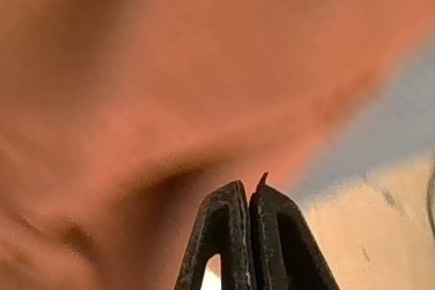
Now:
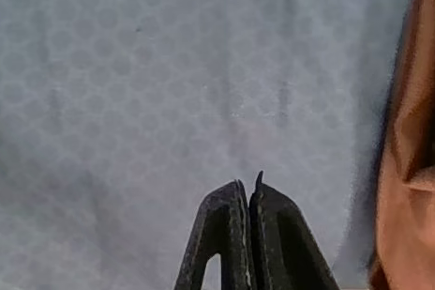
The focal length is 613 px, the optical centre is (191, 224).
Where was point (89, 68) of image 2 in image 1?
out of view
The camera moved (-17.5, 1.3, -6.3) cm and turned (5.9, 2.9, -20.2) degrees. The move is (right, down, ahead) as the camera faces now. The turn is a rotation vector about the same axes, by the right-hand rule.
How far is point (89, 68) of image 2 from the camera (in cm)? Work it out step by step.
Match in image 1: out of view, so can't triangulate
Depth: about 18.6 cm
